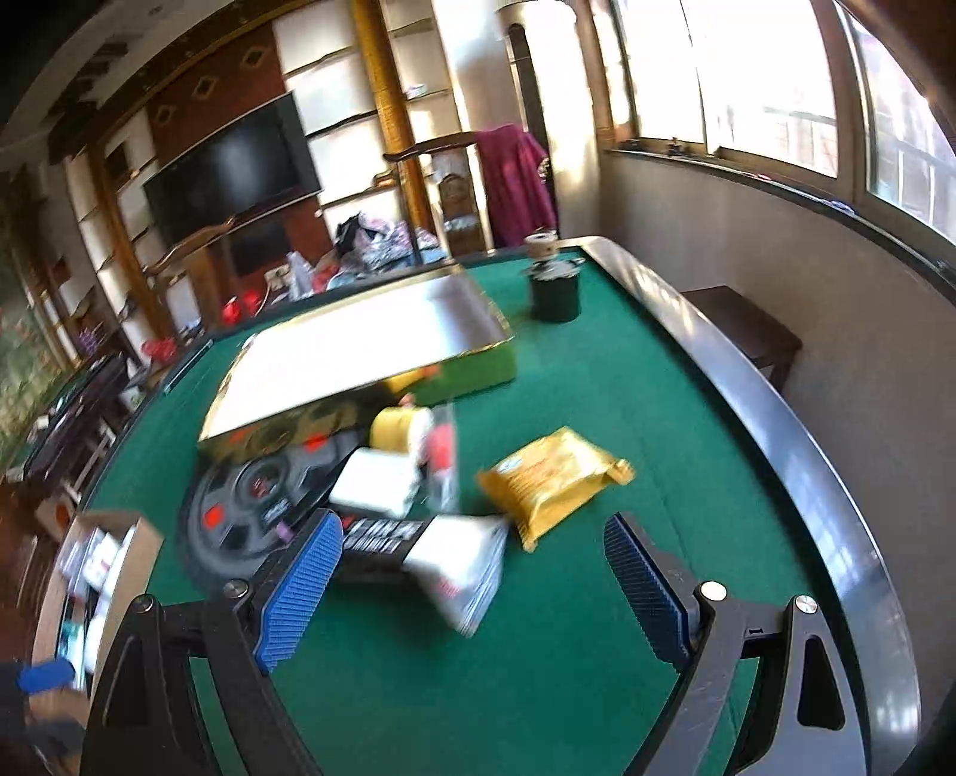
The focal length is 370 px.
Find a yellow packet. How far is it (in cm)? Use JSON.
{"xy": [552, 477], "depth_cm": 20.7}
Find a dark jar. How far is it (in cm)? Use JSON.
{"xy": [556, 286], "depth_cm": 36.4}
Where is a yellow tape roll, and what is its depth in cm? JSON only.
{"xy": [397, 427], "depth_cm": 25.4}
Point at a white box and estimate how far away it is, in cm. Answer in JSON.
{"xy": [376, 481], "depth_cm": 23.8}
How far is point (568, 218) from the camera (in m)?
1.612
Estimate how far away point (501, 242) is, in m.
1.109
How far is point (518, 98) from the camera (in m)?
1.297
